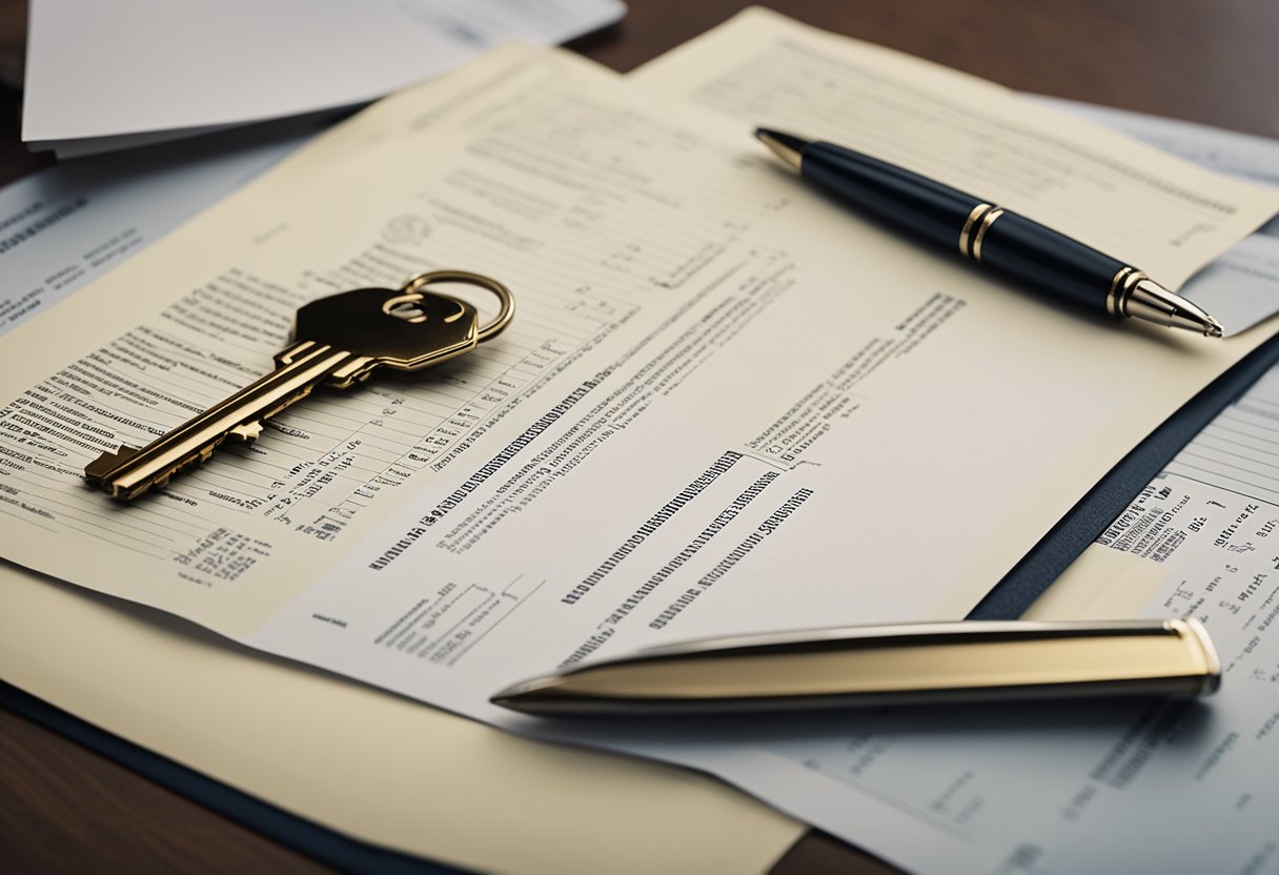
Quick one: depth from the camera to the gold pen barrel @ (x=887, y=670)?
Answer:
The gold pen barrel @ (x=887, y=670) has a depth from the camera of 35 centimeters.
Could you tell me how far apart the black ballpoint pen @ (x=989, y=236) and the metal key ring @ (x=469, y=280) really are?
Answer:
The real-world distance between the black ballpoint pen @ (x=989, y=236) and the metal key ring @ (x=469, y=280) is approximately 12 centimeters.
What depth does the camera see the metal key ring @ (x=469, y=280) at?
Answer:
The metal key ring @ (x=469, y=280) has a depth from the camera of 45 centimeters.
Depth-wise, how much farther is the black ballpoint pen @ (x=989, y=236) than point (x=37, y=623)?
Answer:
Along the optical axis, the black ballpoint pen @ (x=989, y=236) is offset behind point (x=37, y=623) by 8 centimeters.
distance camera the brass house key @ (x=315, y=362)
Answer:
In this image, the depth of the brass house key @ (x=315, y=362) is roughly 42 centimeters.
